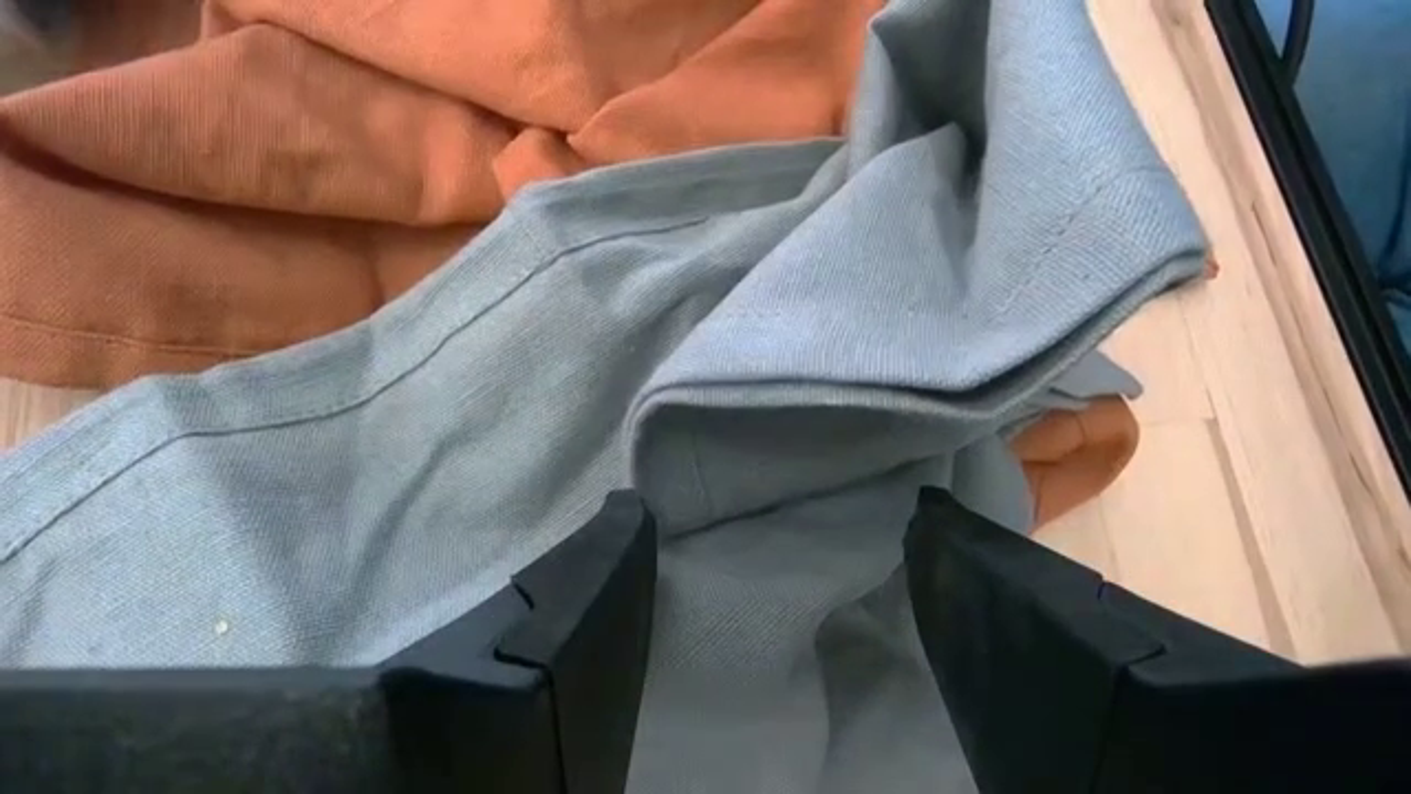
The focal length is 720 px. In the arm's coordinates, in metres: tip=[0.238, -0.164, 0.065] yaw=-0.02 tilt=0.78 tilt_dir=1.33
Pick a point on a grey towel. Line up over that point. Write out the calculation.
Grey towel: at (752, 329)
Where the gripper would land: (763, 539)
Error right in the picture ≈ -0.008 m
Error up in the picture ≈ 0.026 m
Picture right, in the arm's axes = (cos(yaw), sin(yaw)) = (cos(-0.02), sin(-0.02)) = (1.000, -0.020)
Picture up, in the arm's axes = (-sin(yaw), cos(yaw)) = (0.020, 1.000)
Move = error right × picture right + error up × picture up = -0.008 × (1.000, -0.020) + 0.026 × (0.020, 1.000) = (-0.007, 0.026) m
Target = tip + move = (0.238, -0.164) + (-0.007, 0.026) = (0.231, -0.138) m
Length of the move = √((-0.007)² + 0.026²) = 0.027 m
Lined up to begin with (within 0.02 m)? 0.027 ≥ 0.02, so no
